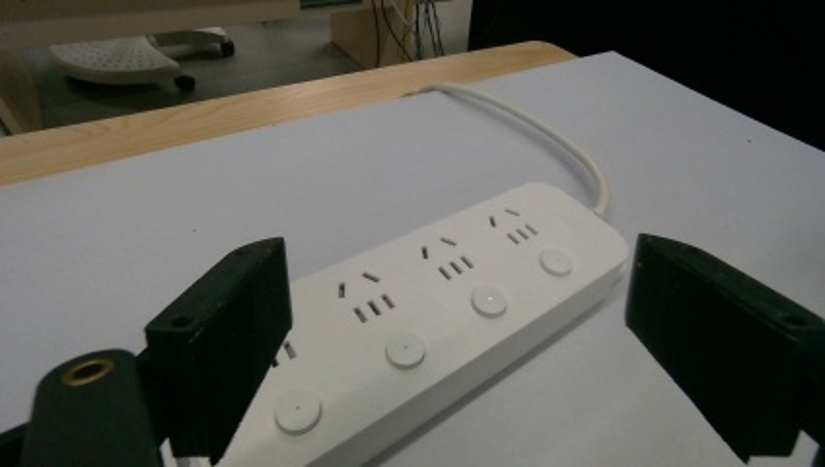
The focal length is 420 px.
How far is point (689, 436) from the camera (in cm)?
17.3
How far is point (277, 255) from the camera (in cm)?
9.1
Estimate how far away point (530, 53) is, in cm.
49.8
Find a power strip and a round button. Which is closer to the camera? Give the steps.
Power strip: at (425, 314), depth ≈ 16.8 cm
Round button: at (298, 403), depth ≈ 13.8 cm
Depths: 13.8 < 16.8
Answer: round button
